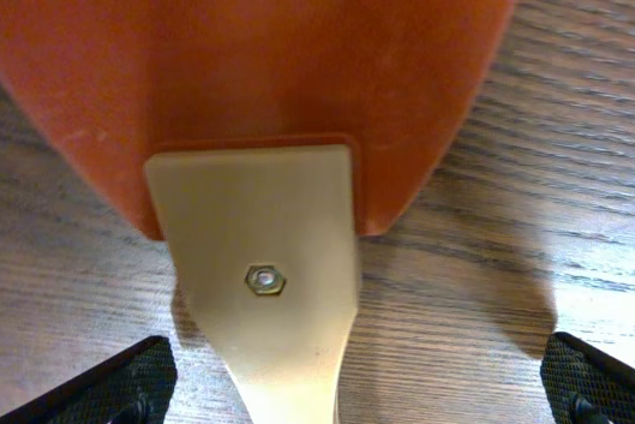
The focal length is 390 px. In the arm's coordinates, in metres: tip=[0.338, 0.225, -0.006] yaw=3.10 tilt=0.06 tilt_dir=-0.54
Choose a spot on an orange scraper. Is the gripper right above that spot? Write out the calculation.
Orange scraper: at (255, 118)
Going straight down, the gripper lands at: (358, 340)
Gap right in the picture ≈ -0.016 m
Gap up in the picture ≈ 0.058 m
Picture right, in the arm's axes = (cos(yaw), sin(yaw)) = (cos(3.10), sin(3.10)) = (-0.999, 0.042)
Picture up, in the arm's axes = (-sin(yaw), cos(yaw)) = (-0.042, -0.999)
Move = gap right × picture right + gap up × picture up = -0.016 × (-0.999, 0.042) + 0.058 × (-0.042, -0.999) = (0.014, -0.059) m
Target = tip + move = (0.338, 0.225) + (0.014, -0.059) = (0.352, 0.166) m
Distance to move = √(0.014² + (-0.059)²) = 0.061 m
Lined up (within 0.02 m)? 0.061 ≥ 0.02, so no
